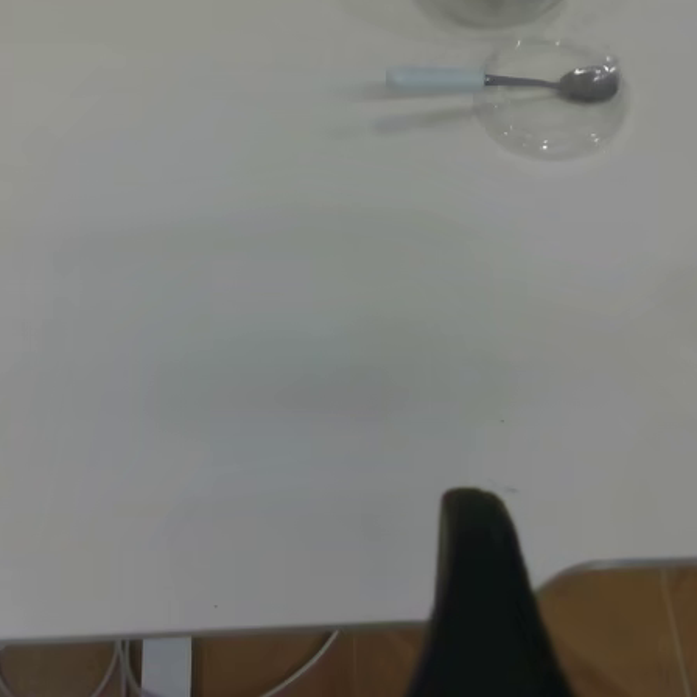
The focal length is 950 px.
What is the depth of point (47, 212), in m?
0.551
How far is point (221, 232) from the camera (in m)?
0.544
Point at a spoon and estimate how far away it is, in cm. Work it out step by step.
Location: (595, 84)
Opposite edges: (386, 84), (618, 84)
Size in the image = 618 − 386 = 232 px
True size ≈ 13.9 cm
Depth = focal length × true size ÷ size in the image = 950 × 13.9 ÷ 232 = 56.9 cm
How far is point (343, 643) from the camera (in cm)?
119.5
